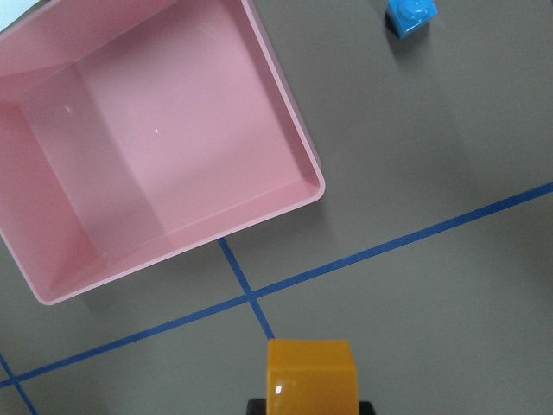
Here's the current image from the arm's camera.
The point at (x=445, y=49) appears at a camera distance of 380 millimeters.
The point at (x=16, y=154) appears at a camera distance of 449 millimeters.
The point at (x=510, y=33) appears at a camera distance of 367 millimeters.
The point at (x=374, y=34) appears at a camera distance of 387 millimeters.
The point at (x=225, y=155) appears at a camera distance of 442 millimeters.
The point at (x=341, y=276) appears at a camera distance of 453 millimeters.
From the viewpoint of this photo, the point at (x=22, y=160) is 453 millimeters away.
